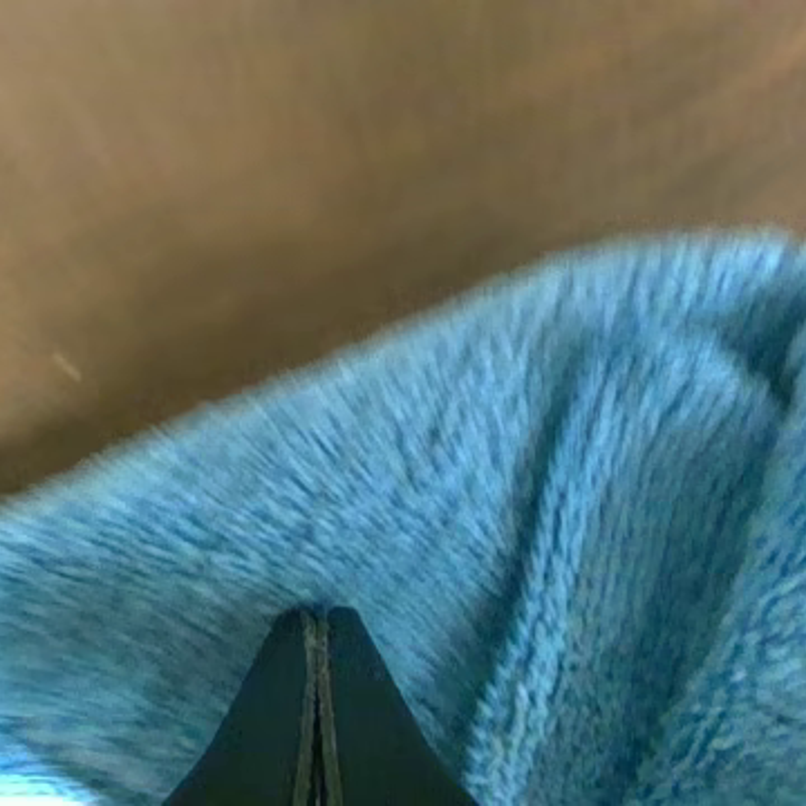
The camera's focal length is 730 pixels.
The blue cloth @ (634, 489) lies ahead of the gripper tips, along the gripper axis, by 18 mm.
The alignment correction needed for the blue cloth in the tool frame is 47 mm to the right and 16 mm up.
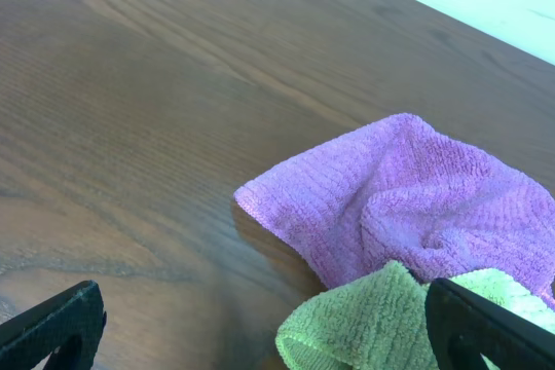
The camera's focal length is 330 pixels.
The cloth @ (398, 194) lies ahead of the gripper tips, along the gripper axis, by 125 mm.
